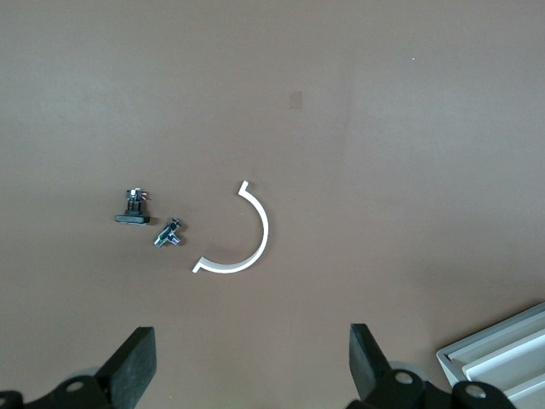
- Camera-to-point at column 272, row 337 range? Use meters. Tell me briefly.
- Maybe 0.65 meters.
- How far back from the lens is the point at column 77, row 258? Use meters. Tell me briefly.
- Looks like 0.62 meters.
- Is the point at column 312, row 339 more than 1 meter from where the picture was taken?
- No
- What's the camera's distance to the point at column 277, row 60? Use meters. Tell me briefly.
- The depth is 0.56 meters.
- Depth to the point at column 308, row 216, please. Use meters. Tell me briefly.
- Close to 0.61 meters.
